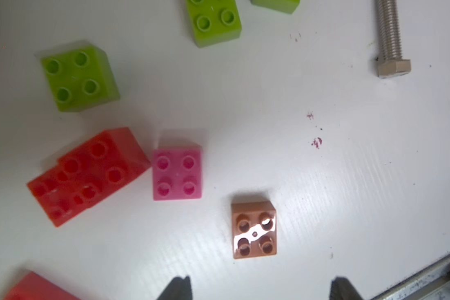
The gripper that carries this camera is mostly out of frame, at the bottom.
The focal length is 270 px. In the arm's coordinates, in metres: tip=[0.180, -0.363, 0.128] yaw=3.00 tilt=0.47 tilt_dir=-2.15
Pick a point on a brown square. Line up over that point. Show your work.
Brown square: at (252, 230)
Going straight down, the gripper lands at: (229, 203)
Gap right in the picture ≈ 0.014 m
Gap up in the picture ≈ -0.015 m
Picture right, in the arm's axes = (cos(yaw), sin(yaw)) = (cos(3.00), sin(3.00)) = (-0.990, 0.141)
Picture up, in the arm's axes = (-sin(yaw), cos(yaw)) = (-0.141, -0.990)
Move = gap right × picture right + gap up × picture up = 0.014 × (-0.990, 0.141) + (-0.015) × (-0.141, -0.990) = (-0.012, 0.017) m
Target = tip + move = (0.180, -0.363) + (-0.012, 0.017) = (0.168, -0.346) m
Distance to move = √((-0.012)² + 0.017²) = 0.021 m
Lined up before moving (within 0.02 m)? 0.021 ≥ 0.02, so no
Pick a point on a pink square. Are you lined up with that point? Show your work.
Pink square: at (178, 174)
Going straight down, the gripper lands at: (229, 203)
Gap right in the picture ≈ -0.036 m
Gap up in the picture ≈ 0.024 m
Picture right, in the arm's axes = (cos(yaw), sin(yaw)) = (cos(3.00), sin(3.00)) = (-0.990, 0.141)
Picture up, in the arm's axes = (-sin(yaw), cos(yaw)) = (-0.141, -0.990)
Move = gap right × picture right + gap up × picture up = -0.036 × (-0.990, 0.141) + 0.024 × (-0.141, -0.990) = (0.032, -0.029) m
Target = tip + move = (0.180, -0.363) + (0.032, -0.029) = (0.212, -0.392) m
Distance to move = √(0.032² + (-0.029)²) = 0.043 m
Lined up (within 0.02 m)? 0.043 ≥ 0.02, so no
